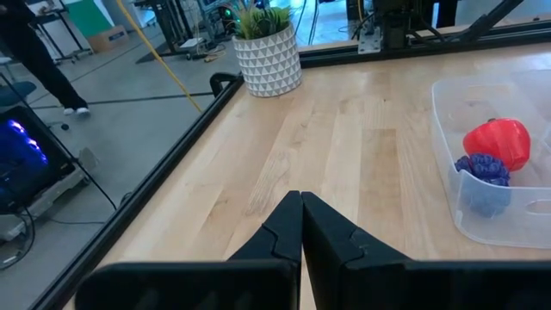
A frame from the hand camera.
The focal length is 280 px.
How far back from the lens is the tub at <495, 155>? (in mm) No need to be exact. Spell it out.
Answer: Two hundred ninety-two millimetres
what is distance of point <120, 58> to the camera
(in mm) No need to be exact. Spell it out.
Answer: Five thousand ninety millimetres
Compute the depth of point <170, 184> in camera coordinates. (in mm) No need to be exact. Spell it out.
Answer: Four hundred thirty-four millimetres
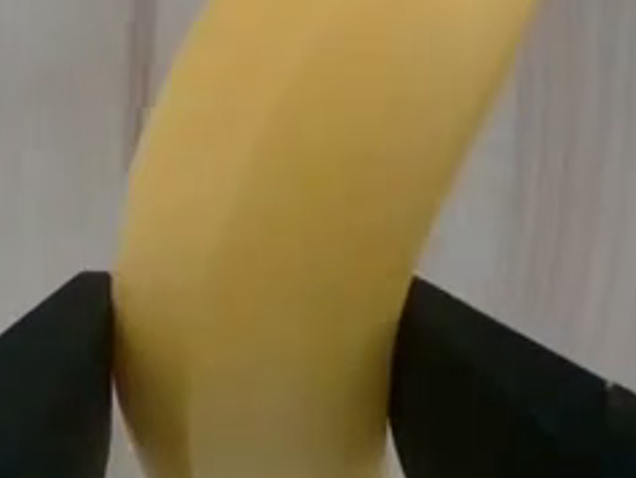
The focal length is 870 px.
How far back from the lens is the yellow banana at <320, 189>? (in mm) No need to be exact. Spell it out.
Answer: Ninety millimetres
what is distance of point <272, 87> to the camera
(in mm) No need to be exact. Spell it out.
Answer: Eighty-five millimetres
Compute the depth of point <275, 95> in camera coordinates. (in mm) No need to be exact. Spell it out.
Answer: Eighty-five millimetres
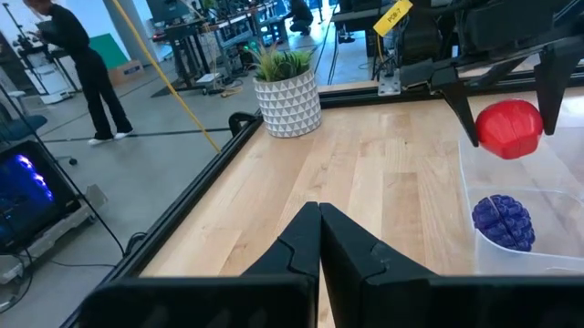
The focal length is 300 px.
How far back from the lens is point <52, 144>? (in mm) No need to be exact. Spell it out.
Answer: Three thousand seven hundred fifty-four millimetres
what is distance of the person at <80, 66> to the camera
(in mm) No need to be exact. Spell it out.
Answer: Two thousand nine hundred seventy-seven millimetres
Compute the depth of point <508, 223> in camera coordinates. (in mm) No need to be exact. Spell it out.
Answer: Two hundred eighty-six millimetres
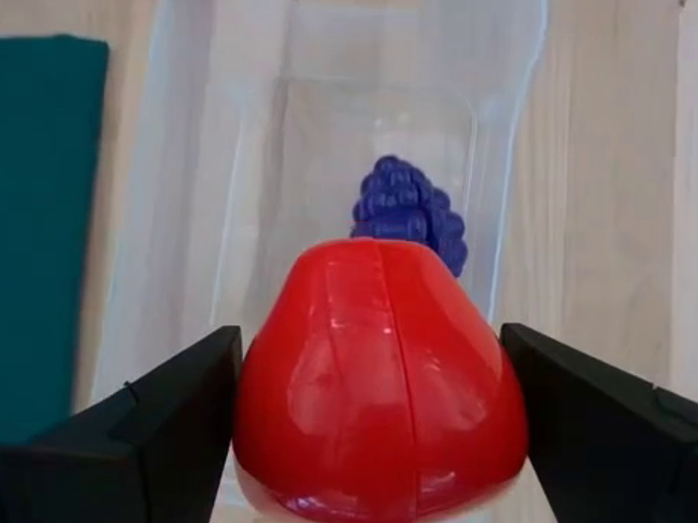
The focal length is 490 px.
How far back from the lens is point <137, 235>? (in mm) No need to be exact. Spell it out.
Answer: Two hundred fifty millimetres
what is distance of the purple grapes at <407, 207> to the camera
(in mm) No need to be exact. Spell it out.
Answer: One hundred ninety-five millimetres
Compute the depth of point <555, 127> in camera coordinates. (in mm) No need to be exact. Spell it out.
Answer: Two hundred thirty-five millimetres
